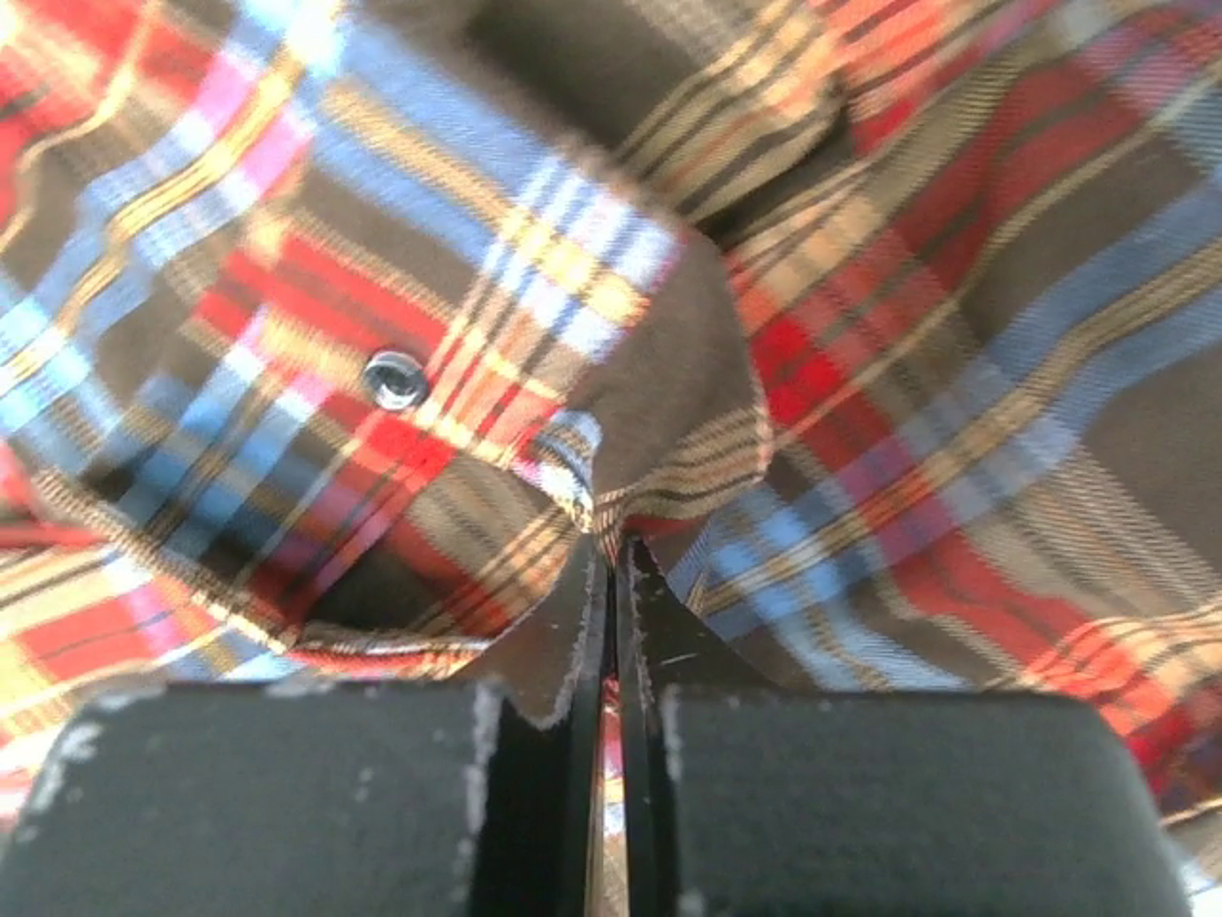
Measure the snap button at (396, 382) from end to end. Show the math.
Real span ~ 1.1 cm
Edges: (382, 353), (409, 407)
Apparent span = sqrt((409 - 382)**2 + (407 - 353)**2) = 60 px
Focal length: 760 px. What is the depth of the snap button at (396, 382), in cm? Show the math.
Distance from the camera = focal length * real span / apparent span = 760 * 1.1 / 60 = 13.9 cm
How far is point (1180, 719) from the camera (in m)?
0.153
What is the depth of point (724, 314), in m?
0.133
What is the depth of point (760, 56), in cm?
12.7
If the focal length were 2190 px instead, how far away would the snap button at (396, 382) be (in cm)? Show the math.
Distance from the camera = focal length * real span / apparent span = 2190 * 1.1 / 60 = 40.1 cm
